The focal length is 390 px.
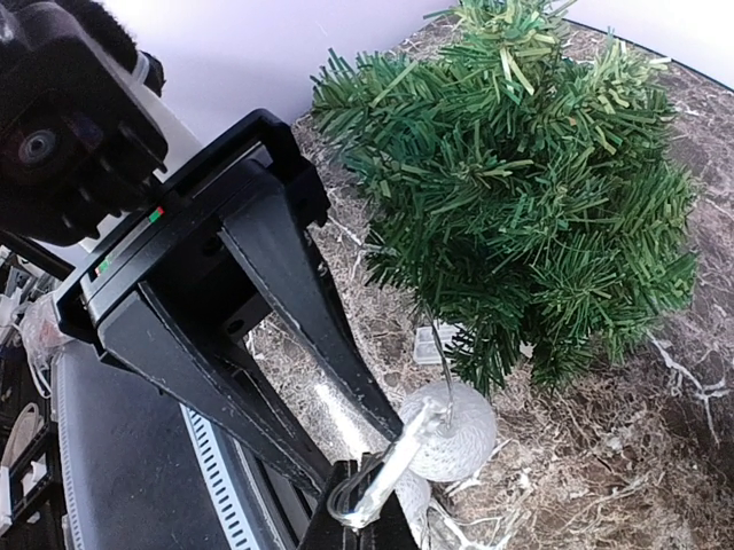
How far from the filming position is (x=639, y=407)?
25.2cm

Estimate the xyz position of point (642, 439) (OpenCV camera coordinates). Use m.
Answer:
(0.230, 0.131, 0.239)

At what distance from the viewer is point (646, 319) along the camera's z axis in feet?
0.488

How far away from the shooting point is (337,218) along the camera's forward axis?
1.644 ft

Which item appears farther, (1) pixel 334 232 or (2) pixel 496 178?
(1) pixel 334 232

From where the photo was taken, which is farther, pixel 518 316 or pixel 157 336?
pixel 518 316

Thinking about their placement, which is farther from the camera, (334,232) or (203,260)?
(334,232)

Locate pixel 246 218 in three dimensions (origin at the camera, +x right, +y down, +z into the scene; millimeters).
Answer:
(-30, -16, 104)

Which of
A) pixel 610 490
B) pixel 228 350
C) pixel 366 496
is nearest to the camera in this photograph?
pixel 366 496

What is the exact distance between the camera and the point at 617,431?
25.3cm

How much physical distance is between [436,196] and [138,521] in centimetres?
56.4

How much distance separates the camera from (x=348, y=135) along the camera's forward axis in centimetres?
13.5

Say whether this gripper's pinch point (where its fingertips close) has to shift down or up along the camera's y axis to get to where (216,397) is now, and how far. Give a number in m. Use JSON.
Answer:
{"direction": "up", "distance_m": 0.020}

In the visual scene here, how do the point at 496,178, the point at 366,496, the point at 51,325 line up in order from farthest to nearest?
the point at 51,325
the point at 496,178
the point at 366,496

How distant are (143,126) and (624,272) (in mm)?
175

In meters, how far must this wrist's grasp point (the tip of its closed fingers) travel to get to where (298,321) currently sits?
0.043

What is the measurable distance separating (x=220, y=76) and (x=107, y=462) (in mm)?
668

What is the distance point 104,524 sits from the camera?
1.417ft

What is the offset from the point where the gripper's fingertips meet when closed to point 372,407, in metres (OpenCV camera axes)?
(0.004, -0.018, 0.004)

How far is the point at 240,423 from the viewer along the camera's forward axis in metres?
0.096

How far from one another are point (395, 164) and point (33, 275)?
4.484 ft

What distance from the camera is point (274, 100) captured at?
671 mm

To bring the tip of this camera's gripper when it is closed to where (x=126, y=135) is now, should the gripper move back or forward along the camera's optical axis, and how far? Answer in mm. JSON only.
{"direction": "back", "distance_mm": 23}

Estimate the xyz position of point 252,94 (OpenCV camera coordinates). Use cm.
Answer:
(-18.7, -32.8, 64.4)

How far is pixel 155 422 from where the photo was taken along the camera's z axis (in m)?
0.475

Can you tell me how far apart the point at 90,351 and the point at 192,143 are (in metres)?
0.711

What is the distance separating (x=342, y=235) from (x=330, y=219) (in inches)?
1.42
